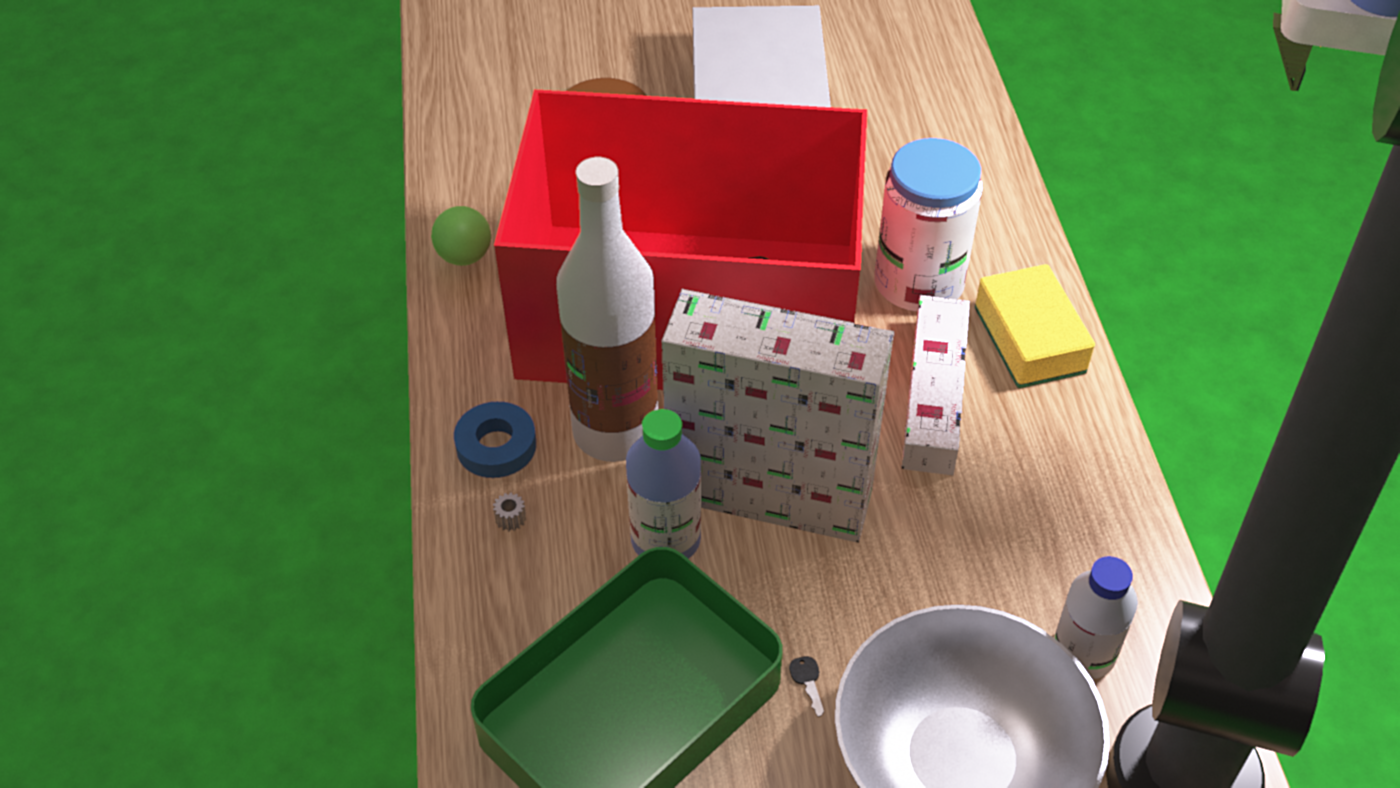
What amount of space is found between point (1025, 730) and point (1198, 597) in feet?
0.651

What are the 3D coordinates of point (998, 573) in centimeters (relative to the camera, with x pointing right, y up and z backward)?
(24.4, -14.7, -127.8)

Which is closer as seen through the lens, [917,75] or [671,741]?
[671,741]

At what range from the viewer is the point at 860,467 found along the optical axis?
1.220m

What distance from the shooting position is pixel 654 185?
1.481 meters

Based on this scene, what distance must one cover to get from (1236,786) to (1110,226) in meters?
1.673

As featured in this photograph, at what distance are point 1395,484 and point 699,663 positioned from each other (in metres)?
1.500

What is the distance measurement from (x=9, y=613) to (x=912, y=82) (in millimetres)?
1439

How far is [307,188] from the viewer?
273.0 centimetres

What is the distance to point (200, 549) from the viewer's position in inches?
88.39

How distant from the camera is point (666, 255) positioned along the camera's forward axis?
1.275m

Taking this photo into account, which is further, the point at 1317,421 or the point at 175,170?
the point at 175,170

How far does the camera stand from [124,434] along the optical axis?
2381 mm

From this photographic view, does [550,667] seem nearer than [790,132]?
Yes

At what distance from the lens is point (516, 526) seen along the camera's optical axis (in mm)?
1307

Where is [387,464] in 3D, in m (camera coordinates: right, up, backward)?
(-0.468, -0.106, -2.342)

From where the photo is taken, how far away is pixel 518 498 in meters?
1.304
